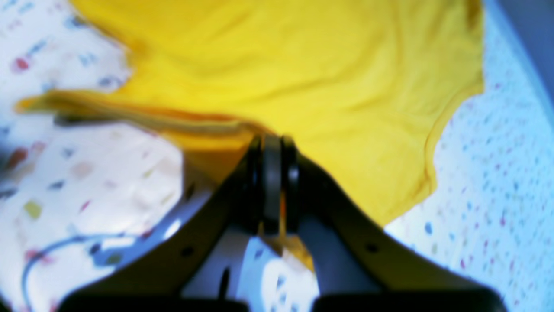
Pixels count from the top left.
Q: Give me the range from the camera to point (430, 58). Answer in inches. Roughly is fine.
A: 14
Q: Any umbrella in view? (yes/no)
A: No
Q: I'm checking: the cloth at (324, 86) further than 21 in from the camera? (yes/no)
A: No
